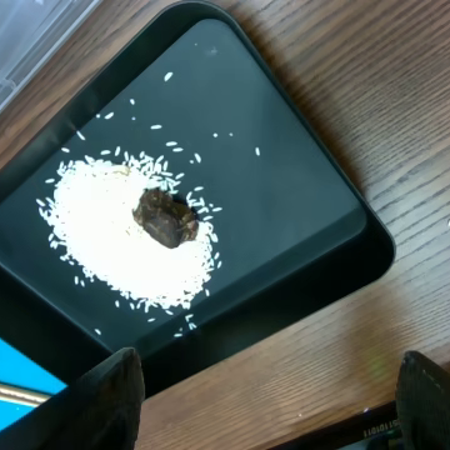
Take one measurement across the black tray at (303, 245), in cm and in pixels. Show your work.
Actual size ≈ 19.9 cm
Edge pixels: (50, 122), (260, 337)
Size in pixels = √((260 − 50)² + (337 − 122)²) = 301 px
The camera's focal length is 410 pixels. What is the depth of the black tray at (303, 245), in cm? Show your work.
Distance from the camera = focal length × actual size ÷ size in pixels = 410 × 19.9 ÷ 301 = 27.1 cm
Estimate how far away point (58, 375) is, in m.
0.312
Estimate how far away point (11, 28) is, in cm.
20.5
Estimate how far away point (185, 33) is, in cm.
22.0
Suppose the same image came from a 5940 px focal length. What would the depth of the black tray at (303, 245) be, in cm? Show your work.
Distance from the camera = focal length × actual size ÷ size in pixels = 5940 × 19.9 ÷ 301 = 392.7 cm
